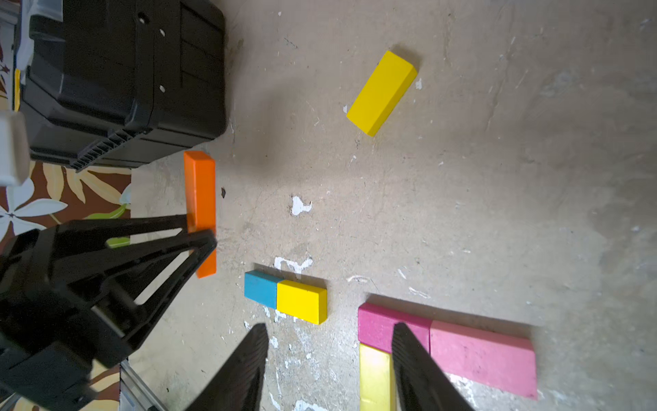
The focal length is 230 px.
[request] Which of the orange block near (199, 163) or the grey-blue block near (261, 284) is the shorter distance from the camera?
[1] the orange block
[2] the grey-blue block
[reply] 1
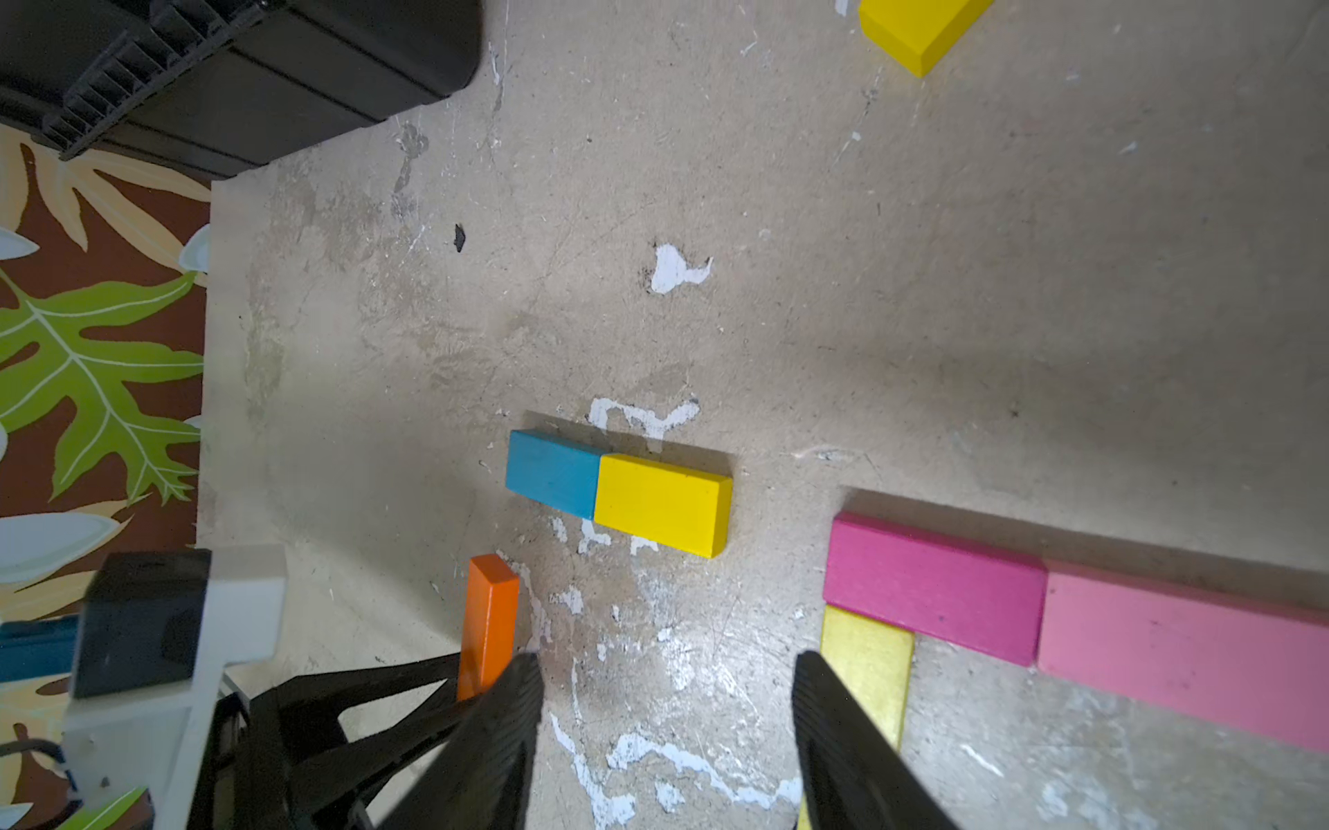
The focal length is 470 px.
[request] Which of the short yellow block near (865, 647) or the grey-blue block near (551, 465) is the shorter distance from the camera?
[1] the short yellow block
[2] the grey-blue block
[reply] 1
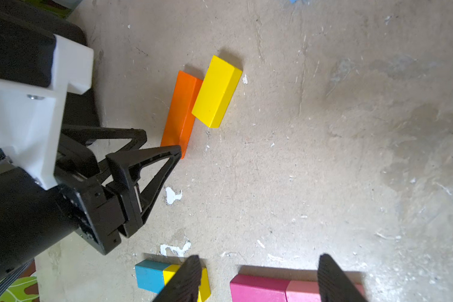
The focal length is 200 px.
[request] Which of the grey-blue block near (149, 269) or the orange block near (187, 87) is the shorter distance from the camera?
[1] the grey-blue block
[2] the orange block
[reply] 2
